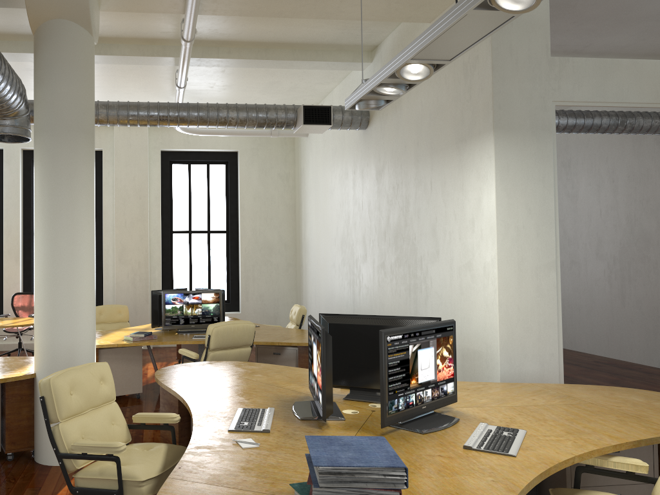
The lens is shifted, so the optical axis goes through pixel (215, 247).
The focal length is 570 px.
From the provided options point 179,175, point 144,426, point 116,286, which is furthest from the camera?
point 179,175

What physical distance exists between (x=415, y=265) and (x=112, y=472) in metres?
4.40

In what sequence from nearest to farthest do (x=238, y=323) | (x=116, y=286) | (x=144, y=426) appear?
(x=144, y=426)
(x=238, y=323)
(x=116, y=286)

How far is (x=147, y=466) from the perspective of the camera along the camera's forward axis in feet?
10.5

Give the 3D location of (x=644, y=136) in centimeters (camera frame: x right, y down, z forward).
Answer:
(665, -171, 886)

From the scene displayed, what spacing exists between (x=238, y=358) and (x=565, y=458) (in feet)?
12.9

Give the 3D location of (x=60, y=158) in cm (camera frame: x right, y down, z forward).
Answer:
(-130, -74, 476)

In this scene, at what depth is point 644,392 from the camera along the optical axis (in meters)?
3.91

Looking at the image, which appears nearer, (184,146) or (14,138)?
(14,138)

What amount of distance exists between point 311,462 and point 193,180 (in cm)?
1758

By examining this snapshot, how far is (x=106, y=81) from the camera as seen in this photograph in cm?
872

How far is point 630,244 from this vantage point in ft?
30.0

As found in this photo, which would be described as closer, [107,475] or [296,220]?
[107,475]

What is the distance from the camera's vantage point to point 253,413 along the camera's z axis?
341 cm

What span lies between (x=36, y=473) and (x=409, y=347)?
3109 millimetres

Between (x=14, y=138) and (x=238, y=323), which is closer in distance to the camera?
(x=238, y=323)

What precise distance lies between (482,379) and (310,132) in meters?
3.96

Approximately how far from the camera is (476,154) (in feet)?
16.9

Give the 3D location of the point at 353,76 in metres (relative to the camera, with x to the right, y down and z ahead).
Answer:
(2.00, -2.48, 8.29)

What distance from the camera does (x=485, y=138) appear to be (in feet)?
16.4

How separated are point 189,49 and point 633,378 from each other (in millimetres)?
7469

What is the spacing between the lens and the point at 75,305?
4.77 m

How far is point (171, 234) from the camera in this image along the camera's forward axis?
11.8m
